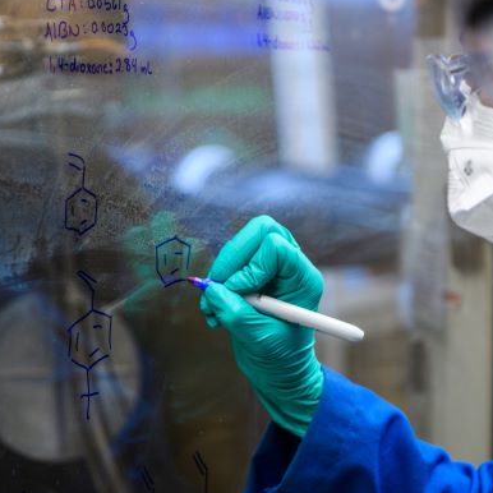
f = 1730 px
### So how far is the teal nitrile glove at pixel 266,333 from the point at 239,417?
27 centimetres

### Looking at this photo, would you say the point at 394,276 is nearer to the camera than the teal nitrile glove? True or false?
false

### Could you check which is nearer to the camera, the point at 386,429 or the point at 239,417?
the point at 386,429

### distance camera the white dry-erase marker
124 centimetres

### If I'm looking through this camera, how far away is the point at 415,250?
170 centimetres

